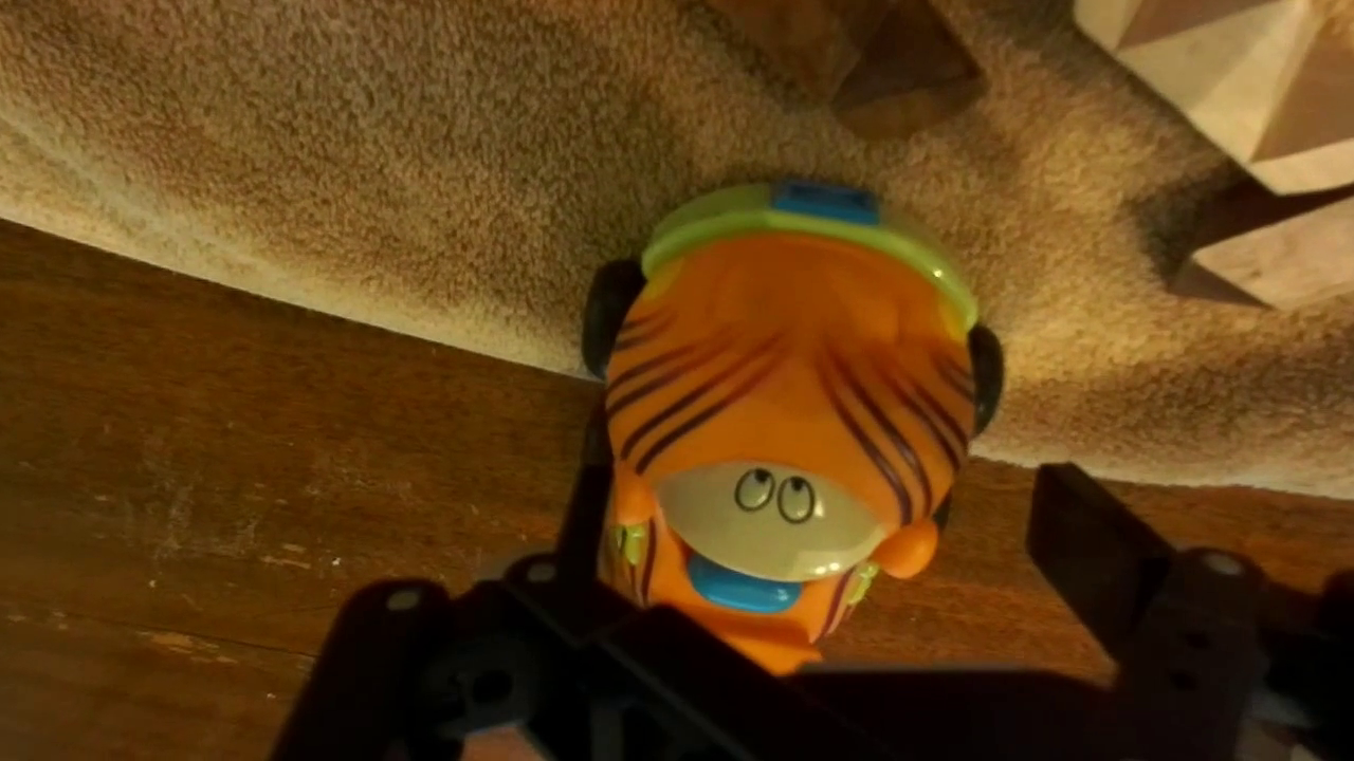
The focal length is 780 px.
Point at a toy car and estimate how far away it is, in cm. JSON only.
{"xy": [793, 359], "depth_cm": 14.6}
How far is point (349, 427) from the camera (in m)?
0.247
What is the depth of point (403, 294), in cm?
20.5
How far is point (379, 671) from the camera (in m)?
0.093
